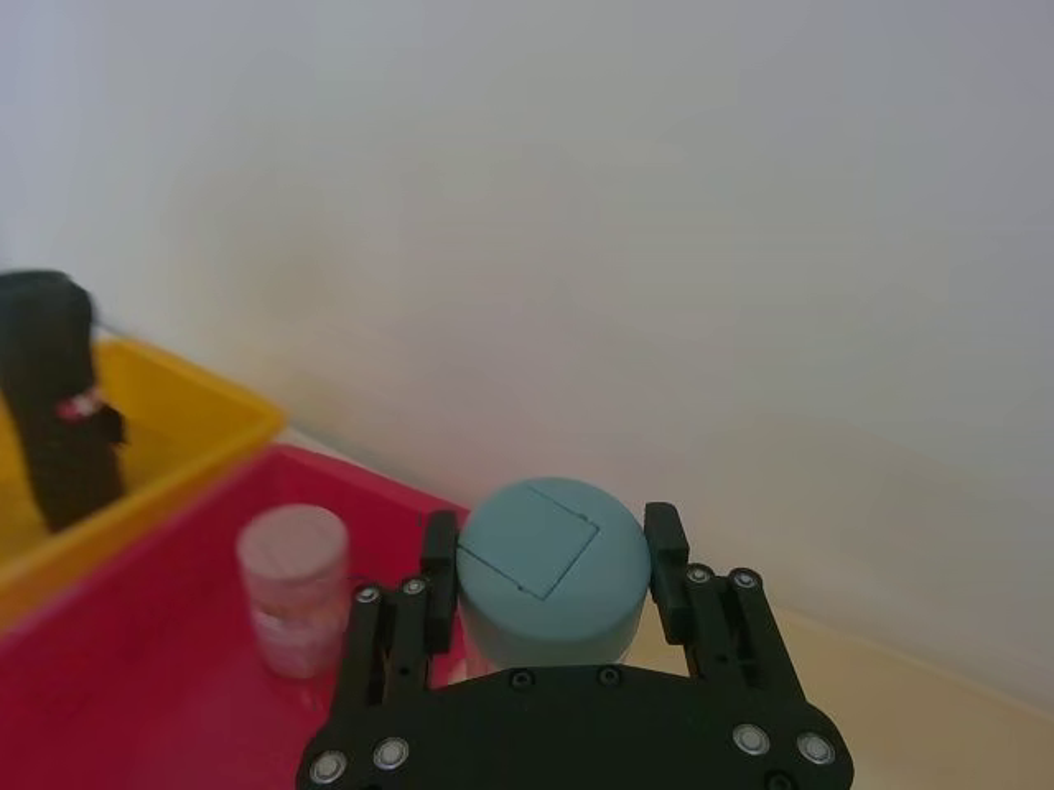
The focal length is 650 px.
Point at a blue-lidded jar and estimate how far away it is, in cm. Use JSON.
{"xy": [552, 568], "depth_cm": 15.9}
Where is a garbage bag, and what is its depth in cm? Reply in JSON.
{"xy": [58, 428], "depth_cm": 36.8}
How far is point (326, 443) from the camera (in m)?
0.527
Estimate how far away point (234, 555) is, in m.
0.381
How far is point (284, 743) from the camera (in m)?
0.312
